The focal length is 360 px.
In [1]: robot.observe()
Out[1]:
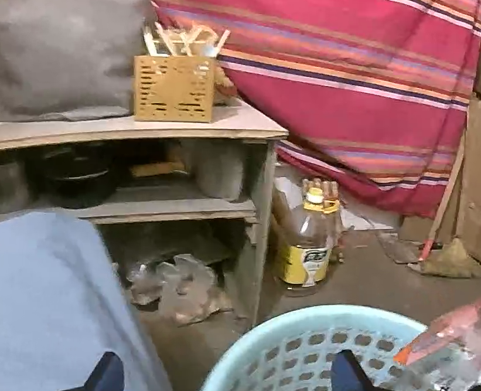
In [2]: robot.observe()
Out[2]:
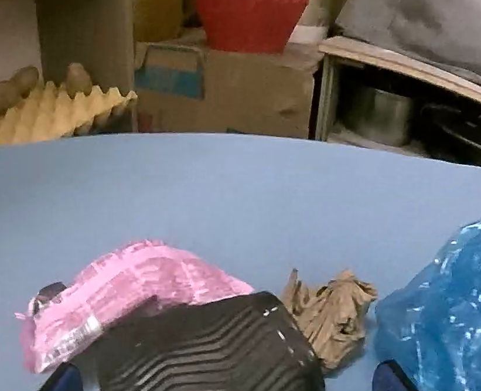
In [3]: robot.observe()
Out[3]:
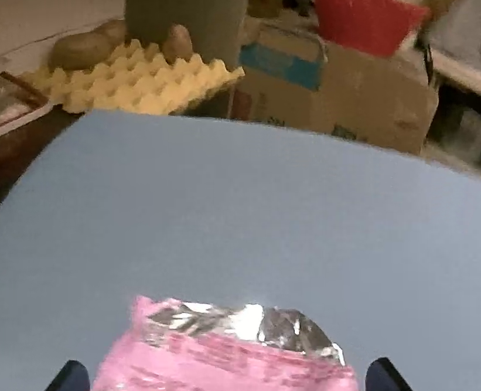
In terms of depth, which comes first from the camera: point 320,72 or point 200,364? point 200,364
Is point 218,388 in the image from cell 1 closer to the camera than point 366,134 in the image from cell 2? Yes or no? yes
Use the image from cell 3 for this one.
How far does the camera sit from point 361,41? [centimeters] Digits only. 59.3
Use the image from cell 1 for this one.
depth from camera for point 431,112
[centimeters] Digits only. 120.6
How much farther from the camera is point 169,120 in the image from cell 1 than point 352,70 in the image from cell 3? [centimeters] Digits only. 11.6
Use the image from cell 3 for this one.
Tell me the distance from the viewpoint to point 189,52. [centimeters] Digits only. 61.0
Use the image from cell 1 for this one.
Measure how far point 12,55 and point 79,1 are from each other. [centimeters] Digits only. 17.9
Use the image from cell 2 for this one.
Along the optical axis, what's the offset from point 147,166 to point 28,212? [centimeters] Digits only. -5.4
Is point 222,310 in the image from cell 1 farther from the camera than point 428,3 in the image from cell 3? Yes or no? yes
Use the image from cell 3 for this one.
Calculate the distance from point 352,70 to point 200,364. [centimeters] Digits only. 55.5
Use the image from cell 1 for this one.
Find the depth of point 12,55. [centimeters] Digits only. 61.8
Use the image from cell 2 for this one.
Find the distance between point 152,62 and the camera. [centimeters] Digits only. 65.3
